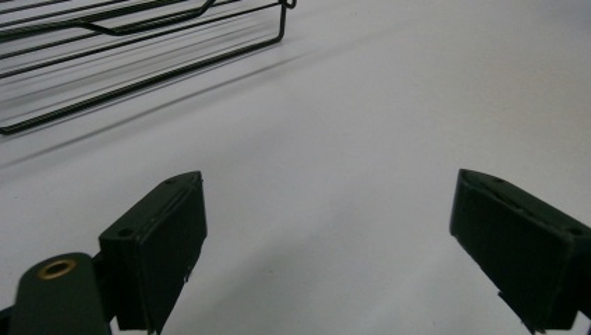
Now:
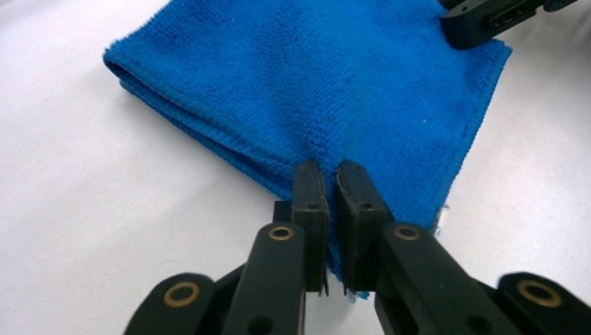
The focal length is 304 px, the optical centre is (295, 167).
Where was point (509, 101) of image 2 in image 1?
out of view
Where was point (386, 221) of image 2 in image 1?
on the gripper
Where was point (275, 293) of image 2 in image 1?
on the gripper
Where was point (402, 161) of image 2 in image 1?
out of view
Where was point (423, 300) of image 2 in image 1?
on the gripper
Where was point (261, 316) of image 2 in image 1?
on the gripper
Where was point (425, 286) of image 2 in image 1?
on the gripper
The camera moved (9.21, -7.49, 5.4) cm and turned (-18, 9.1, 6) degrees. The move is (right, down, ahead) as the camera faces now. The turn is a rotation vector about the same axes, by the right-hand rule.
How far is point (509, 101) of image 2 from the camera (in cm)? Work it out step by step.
Same point in image 1: out of view, so can't triangulate
Depth: about 17.1 cm
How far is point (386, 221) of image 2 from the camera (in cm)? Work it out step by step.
Same point in image 1: it moves with the camera, so can't triangulate
Depth: about 7.5 cm
